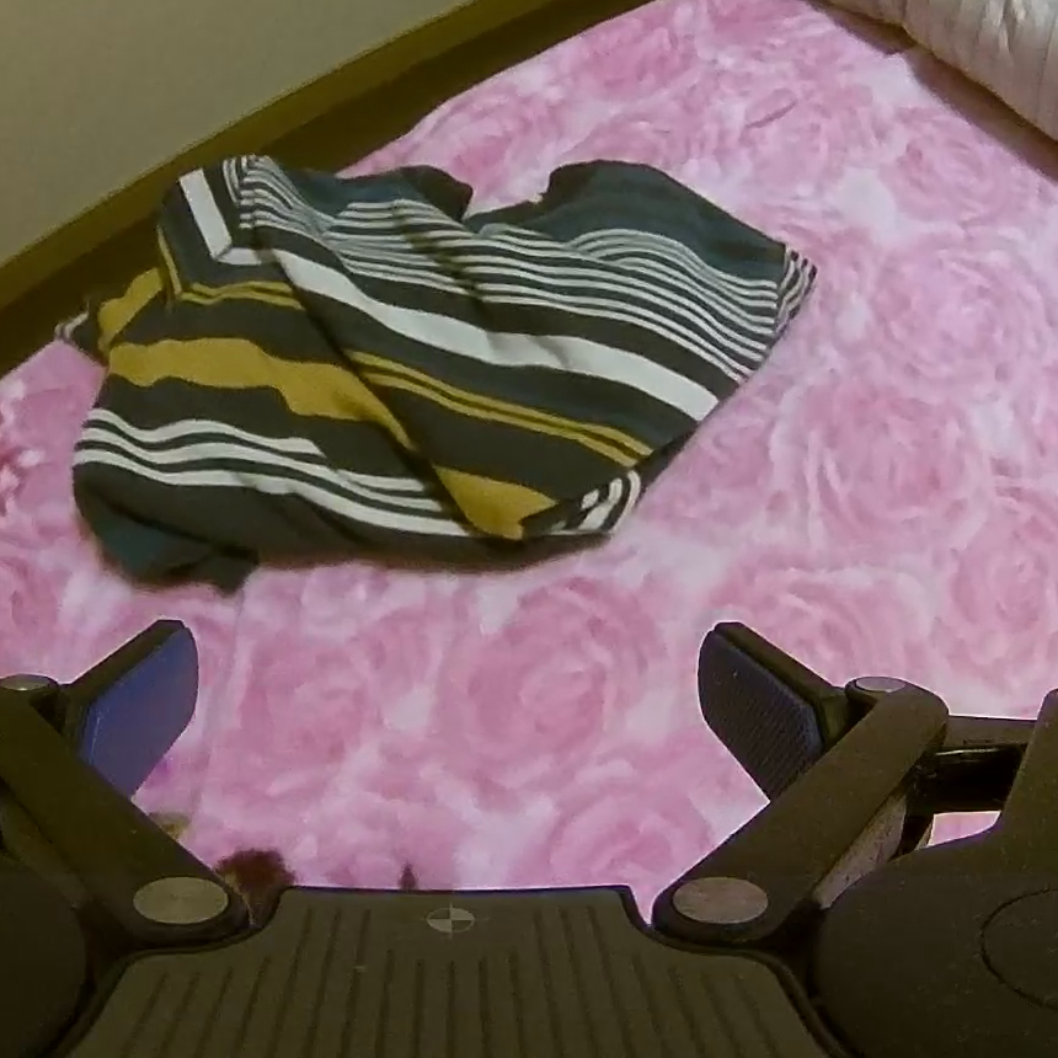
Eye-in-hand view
I need the width of the large garment at (x=338, y=367). Tell me briefly. -> It's about 35.8 cm across.
How far apart are the large garment at (x=338, y=367) and the pink flowered bedspread at (x=1008, y=466) in real space, point to point? Tell me briefly. -> Close to 37.2 cm.
